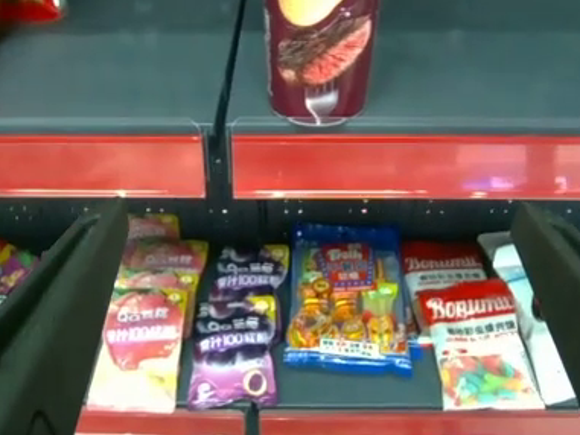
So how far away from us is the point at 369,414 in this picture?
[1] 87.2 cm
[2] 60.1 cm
[2] 60.1 cm
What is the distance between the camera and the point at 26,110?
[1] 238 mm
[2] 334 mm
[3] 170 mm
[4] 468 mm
[2] 334 mm
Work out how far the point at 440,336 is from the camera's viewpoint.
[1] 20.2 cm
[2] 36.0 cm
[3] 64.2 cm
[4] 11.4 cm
[3] 64.2 cm
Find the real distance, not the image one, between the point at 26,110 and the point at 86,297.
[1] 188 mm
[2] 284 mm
[2] 284 mm
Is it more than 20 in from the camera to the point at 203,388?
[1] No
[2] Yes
[2] Yes
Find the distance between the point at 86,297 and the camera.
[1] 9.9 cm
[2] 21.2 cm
[1] 9.9 cm
